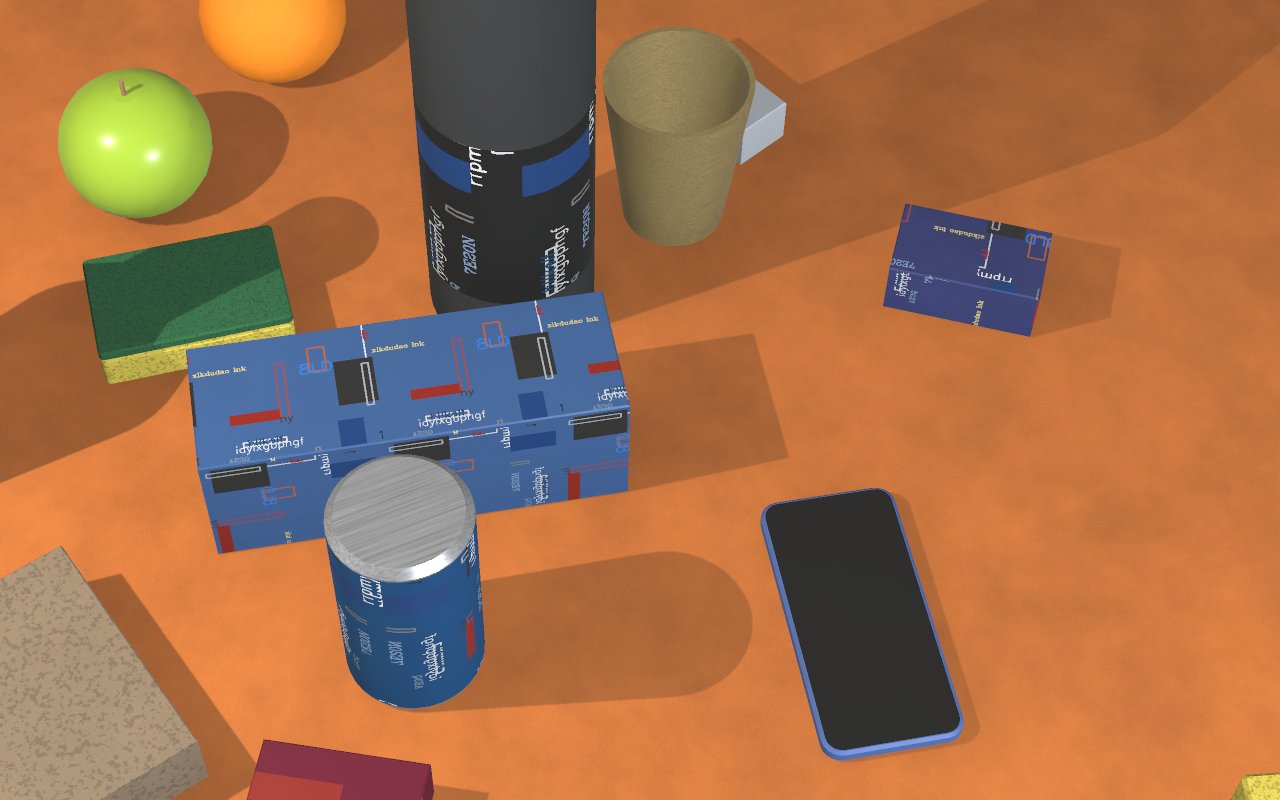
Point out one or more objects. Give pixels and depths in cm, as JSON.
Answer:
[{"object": "box", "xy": [967, 270], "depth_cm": 116.9}]

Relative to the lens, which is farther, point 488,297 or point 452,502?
point 488,297

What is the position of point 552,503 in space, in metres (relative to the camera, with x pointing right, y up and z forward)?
(-0.044, -0.052, 1.117)

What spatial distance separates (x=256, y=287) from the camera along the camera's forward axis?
3.802 feet

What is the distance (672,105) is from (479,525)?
0.264 metres

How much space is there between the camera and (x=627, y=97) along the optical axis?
1191 mm

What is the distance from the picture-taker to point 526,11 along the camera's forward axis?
3.224 feet

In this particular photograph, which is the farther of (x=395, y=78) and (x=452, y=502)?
(x=395, y=78)

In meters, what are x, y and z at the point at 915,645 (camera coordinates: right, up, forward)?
(0.131, -0.117, 1.063)

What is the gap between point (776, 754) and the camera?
1.037 m

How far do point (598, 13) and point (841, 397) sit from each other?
30.9cm

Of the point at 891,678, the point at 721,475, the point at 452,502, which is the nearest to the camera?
the point at 452,502

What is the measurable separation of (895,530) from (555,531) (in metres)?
0.168

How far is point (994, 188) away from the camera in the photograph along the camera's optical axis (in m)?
1.247

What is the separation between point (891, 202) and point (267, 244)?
34.4 centimetres

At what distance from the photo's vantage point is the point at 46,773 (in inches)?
38.71

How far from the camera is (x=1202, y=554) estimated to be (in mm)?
1107

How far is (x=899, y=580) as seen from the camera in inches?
42.70
